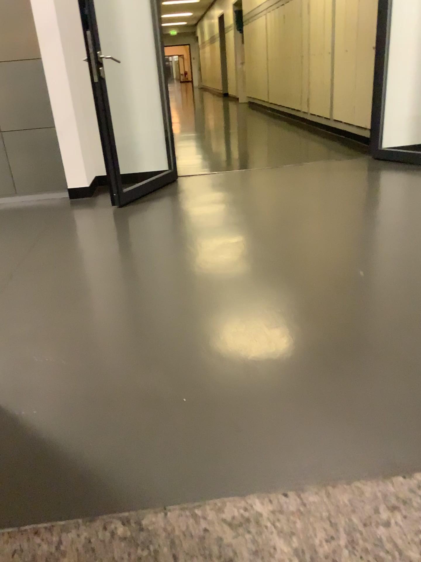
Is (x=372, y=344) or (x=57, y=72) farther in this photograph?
(x=57, y=72)

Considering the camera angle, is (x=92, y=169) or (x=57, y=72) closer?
(x=57, y=72)

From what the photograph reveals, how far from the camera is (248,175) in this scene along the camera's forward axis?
167 inches

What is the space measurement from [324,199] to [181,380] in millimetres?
2251

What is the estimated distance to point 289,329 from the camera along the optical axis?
5.83 feet

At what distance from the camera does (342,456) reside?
1.18 m

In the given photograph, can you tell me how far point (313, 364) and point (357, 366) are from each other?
14 cm

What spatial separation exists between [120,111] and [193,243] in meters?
1.97

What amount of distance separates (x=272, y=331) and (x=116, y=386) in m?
0.62

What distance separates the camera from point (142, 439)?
1.29 metres

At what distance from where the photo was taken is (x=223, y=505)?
107 centimetres

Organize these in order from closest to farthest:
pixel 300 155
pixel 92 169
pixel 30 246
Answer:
pixel 30 246 → pixel 92 169 → pixel 300 155

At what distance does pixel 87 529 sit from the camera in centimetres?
104

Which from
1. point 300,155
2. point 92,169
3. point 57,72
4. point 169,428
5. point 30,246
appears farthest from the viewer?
point 300,155

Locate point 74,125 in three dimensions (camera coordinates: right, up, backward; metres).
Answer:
(-1.13, 1.25, -3.87)

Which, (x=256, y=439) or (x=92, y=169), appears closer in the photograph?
(x=256, y=439)

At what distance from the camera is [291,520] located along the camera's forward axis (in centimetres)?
102

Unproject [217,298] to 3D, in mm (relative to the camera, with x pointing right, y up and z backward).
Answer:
(34, -105, -2061)

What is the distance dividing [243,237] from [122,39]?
7.36 feet

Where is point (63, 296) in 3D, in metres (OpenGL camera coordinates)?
(-0.69, -0.10, -2.19)

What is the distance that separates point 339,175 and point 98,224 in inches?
83.5

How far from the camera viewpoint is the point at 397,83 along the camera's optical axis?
425 centimetres

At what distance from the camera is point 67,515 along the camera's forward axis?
1.09 metres
